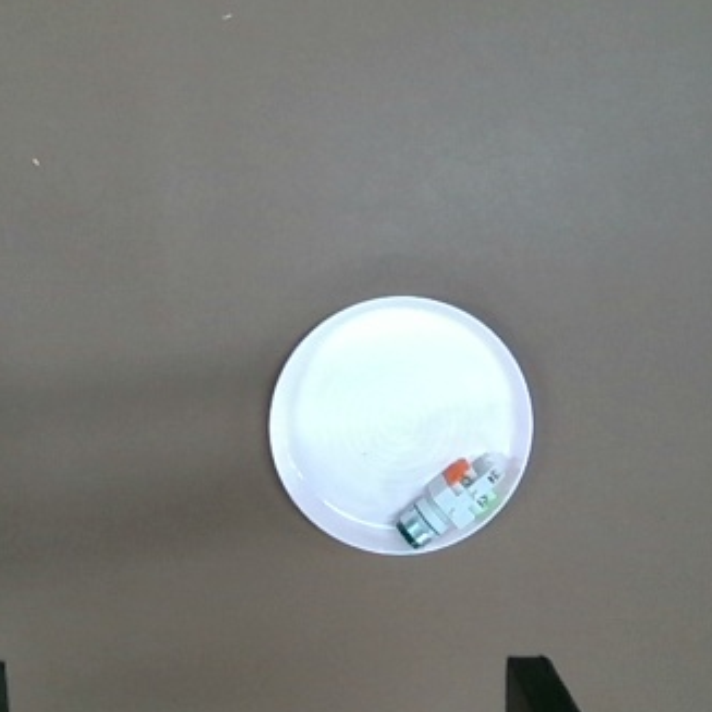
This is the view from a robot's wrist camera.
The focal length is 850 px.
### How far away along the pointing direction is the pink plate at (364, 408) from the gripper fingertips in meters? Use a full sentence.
To be level with the pink plate at (364, 408), the gripper must still advance 0.444 m.

